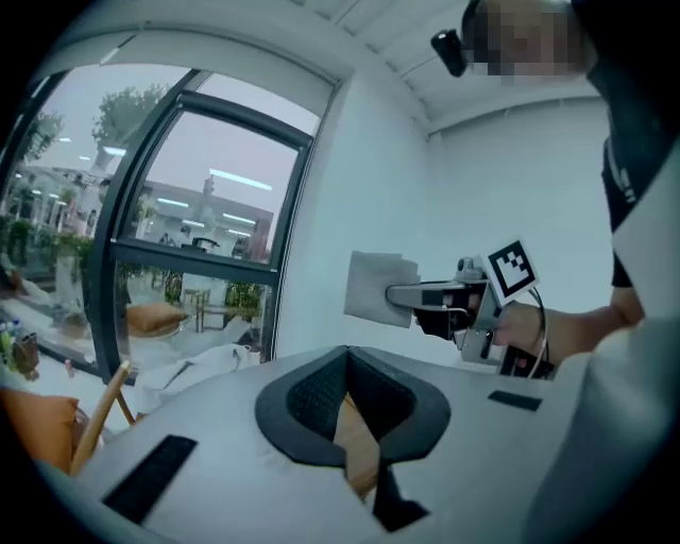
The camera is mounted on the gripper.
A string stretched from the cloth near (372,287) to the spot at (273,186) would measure 82.4 cm.
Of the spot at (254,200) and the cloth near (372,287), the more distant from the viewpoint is the spot at (254,200).
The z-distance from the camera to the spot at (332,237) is 62.7 cm.
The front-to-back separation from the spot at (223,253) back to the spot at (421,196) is 43.2 cm.
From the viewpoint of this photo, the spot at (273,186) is 76.4 cm away.
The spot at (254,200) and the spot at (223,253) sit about 30.4 cm from each other.
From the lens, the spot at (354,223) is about 69.5 cm away.
